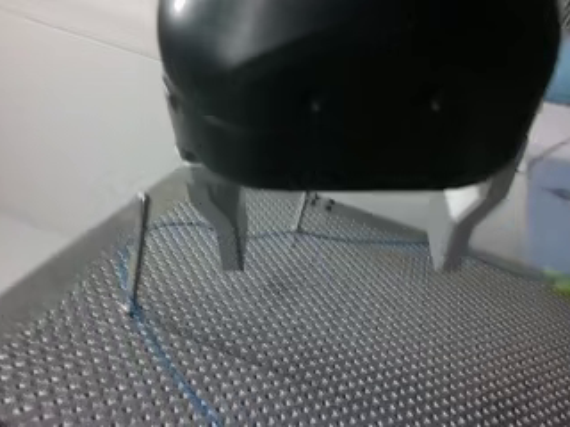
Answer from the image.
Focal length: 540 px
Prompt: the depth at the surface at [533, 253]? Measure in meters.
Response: 1.096 m, roughly.

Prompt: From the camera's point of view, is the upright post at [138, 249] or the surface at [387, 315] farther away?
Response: That would be the surface at [387, 315].

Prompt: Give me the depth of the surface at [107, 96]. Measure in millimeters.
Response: It's about 1580 mm away.

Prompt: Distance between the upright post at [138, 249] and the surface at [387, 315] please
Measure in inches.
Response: Roughly 13.9 in in a straight line.

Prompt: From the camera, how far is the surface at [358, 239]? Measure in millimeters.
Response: I'd estimate 922 mm.

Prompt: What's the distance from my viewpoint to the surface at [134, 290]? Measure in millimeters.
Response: The depth is 624 mm.

